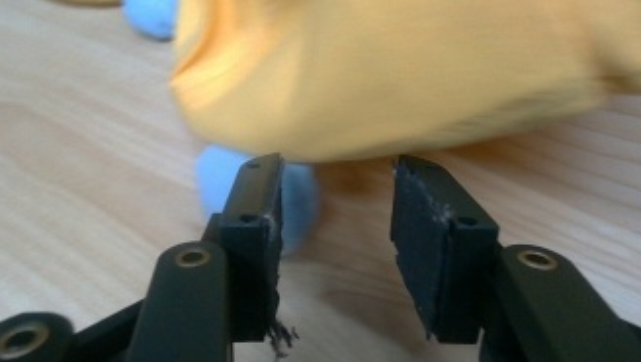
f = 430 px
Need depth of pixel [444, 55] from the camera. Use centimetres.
10.3 cm
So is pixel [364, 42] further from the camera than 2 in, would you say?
Yes
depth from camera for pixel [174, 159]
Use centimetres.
15.7 cm
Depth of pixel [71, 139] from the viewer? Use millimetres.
164 mm
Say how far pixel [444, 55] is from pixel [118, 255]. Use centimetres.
11.6 cm
